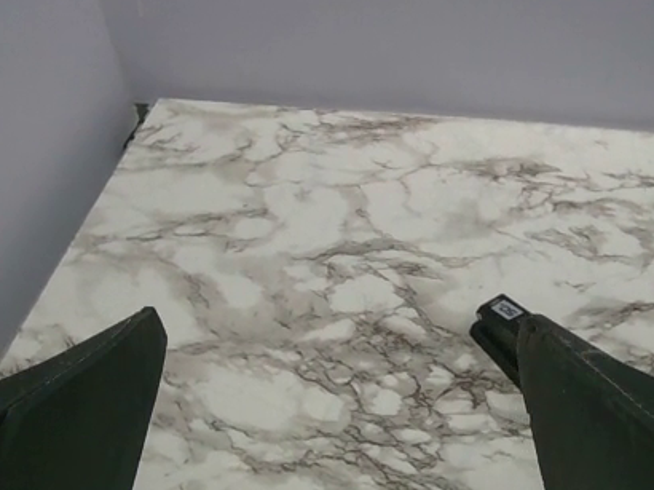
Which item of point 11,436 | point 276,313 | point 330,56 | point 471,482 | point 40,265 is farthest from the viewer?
point 330,56

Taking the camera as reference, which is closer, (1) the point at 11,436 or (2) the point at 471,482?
(1) the point at 11,436

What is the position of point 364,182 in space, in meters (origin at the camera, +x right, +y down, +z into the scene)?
(0.037, -0.060, 0.602)

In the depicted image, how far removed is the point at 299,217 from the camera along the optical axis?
0.573 meters

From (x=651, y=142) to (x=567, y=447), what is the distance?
603 mm

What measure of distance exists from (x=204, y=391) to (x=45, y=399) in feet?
1.213

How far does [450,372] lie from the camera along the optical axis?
0.454 metres

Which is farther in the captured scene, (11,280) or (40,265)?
(40,265)

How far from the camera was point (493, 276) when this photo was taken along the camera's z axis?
0.513 metres

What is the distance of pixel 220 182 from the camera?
2.009ft

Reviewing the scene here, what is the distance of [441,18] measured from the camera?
1.979 ft

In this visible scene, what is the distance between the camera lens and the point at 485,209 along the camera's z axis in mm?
568

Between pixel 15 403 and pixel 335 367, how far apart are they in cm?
37.9

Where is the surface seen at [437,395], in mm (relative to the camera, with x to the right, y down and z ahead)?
(79, 107, 441)

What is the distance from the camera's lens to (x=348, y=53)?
0.648 m

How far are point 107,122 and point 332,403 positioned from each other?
1.359 ft

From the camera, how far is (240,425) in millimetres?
435

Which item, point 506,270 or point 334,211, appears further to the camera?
point 334,211

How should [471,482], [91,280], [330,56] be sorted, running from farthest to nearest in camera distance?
[330,56], [91,280], [471,482]

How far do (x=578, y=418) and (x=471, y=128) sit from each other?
1.896 ft

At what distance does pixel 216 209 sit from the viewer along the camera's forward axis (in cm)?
58.6

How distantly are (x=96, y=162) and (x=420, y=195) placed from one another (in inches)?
13.26

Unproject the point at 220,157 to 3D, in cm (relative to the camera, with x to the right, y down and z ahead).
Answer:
(-10.6, -8.8, 63.8)
